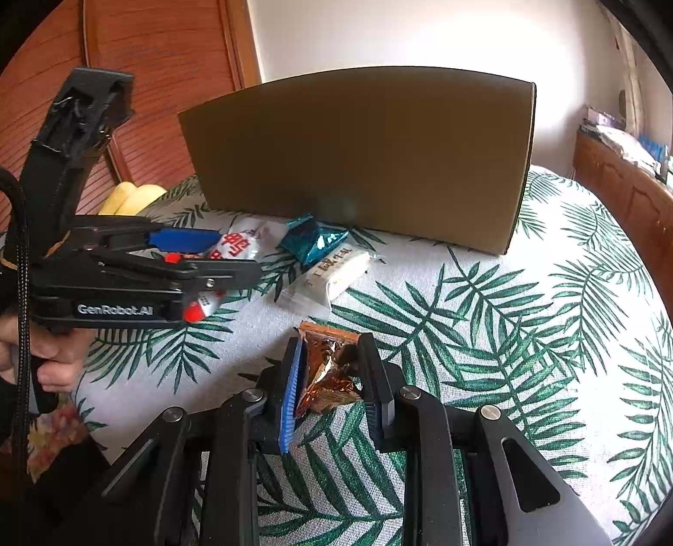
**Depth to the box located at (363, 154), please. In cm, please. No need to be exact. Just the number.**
16

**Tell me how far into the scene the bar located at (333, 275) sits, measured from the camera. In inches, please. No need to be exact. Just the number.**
6

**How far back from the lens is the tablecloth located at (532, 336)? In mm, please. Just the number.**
117

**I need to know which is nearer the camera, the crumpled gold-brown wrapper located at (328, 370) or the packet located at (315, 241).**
crumpled gold-brown wrapper

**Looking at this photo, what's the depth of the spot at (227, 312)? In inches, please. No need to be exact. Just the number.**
6

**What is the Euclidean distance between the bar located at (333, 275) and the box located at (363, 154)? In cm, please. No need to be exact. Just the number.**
8

